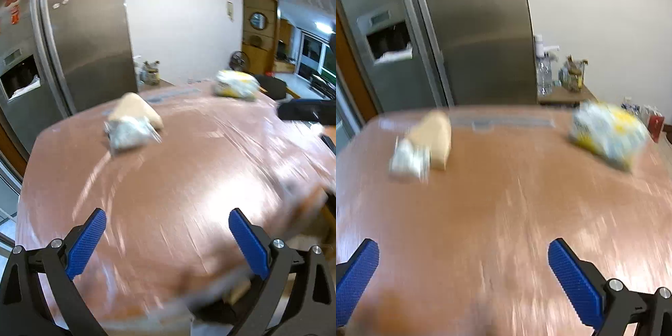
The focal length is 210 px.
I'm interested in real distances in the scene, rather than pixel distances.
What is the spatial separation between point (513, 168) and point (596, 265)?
17.7 centimetres

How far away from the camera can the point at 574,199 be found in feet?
0.850

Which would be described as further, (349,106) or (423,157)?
(349,106)

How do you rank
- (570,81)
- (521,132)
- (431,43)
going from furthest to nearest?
(570,81) → (431,43) → (521,132)

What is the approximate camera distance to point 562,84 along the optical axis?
152.6 cm

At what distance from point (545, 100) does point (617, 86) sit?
2.794 ft

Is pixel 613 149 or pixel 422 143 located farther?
pixel 422 143

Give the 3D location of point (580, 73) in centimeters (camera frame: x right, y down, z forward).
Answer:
(58.9, -69.7, 135.3)

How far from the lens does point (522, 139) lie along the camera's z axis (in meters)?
0.358

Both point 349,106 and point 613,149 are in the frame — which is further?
point 349,106

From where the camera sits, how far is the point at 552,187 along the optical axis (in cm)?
27.6

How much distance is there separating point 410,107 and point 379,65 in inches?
11.92

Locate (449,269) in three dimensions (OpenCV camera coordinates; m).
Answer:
(-0.056, 0.110, 0.199)

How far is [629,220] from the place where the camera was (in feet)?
0.747

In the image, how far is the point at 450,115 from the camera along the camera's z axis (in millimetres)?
446

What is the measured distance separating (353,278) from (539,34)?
67.35 inches

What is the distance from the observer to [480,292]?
0.181 m

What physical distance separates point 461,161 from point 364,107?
1110mm

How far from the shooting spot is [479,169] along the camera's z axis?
312 mm

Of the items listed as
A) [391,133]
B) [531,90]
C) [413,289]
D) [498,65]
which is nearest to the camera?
[413,289]

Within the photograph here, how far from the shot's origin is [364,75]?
904 mm

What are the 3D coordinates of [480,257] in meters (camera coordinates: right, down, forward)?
(-0.023, 0.097, 0.210)

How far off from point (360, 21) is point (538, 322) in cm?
124.7
